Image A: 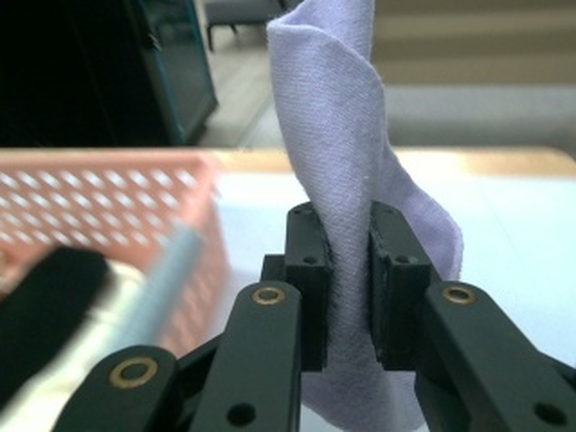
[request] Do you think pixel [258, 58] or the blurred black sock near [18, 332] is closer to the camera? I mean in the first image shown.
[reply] blurred black sock near [18, 332]
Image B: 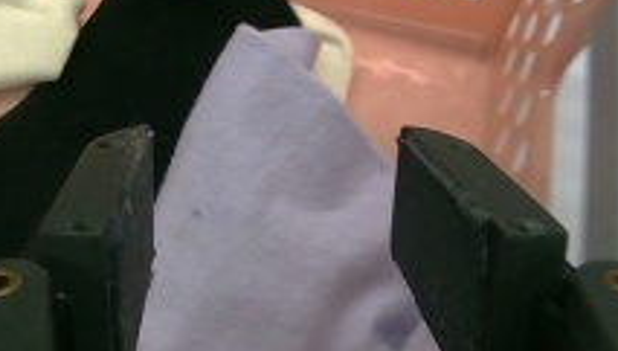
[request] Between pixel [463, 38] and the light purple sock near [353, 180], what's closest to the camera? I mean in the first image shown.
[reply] light purple sock near [353, 180]
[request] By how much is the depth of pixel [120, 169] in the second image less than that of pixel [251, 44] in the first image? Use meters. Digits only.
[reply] 3.220
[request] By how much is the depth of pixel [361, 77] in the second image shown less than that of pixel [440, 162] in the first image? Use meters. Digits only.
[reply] 0.149
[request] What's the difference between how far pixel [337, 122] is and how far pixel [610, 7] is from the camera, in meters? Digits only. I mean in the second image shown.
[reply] 0.027
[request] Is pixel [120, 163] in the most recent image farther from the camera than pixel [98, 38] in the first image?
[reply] Nope.
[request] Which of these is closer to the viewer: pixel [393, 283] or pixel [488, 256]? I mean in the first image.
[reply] pixel [393, 283]
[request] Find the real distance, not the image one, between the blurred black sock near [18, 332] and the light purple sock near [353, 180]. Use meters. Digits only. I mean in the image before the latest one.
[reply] 0.237
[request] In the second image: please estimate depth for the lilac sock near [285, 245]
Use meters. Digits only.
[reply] 0.150
